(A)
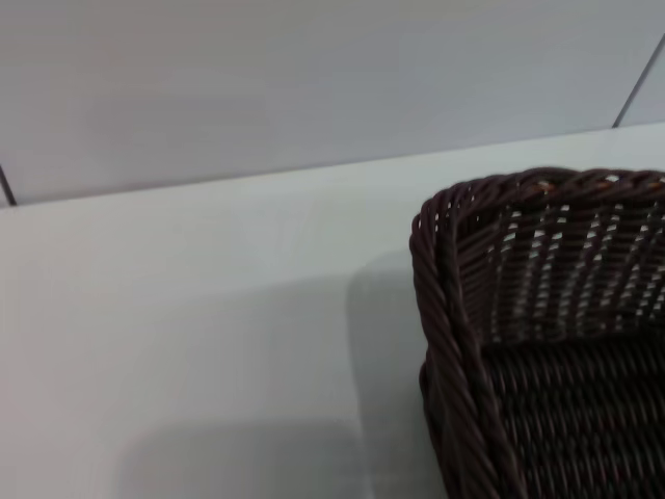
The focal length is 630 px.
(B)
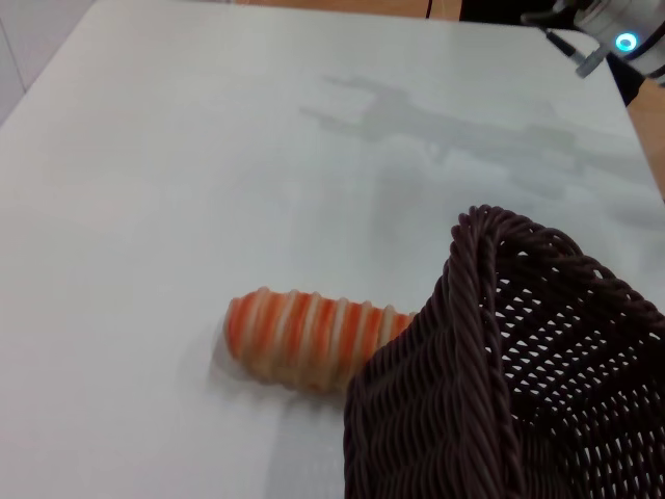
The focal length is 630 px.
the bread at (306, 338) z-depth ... 397 mm
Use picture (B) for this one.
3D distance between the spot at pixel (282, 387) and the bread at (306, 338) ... 45 mm
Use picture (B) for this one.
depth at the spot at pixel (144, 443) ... 391 mm
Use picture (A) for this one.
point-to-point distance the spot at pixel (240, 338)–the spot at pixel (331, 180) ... 157 mm
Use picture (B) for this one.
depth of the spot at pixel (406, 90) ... 664 mm
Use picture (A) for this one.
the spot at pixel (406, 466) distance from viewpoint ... 362 mm
